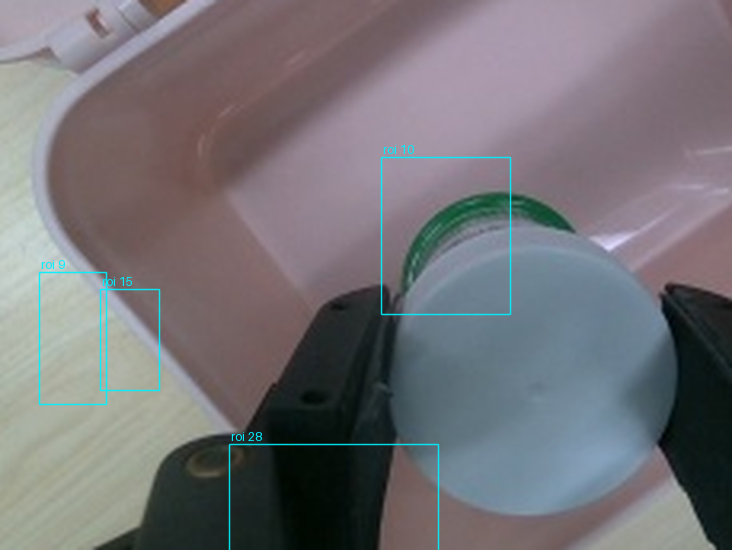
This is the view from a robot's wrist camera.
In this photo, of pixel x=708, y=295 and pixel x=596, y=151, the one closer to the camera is pixel x=708, y=295.
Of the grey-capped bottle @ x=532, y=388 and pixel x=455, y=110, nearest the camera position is the grey-capped bottle @ x=532, y=388.
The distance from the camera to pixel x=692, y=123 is 271 mm.
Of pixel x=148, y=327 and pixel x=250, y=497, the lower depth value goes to pixel x=250, y=497.
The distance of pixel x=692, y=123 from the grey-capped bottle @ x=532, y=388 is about 225 mm.
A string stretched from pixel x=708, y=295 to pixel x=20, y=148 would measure 255 mm.
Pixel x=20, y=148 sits 275 mm from the camera.
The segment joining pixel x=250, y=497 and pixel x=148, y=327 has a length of 102 mm.
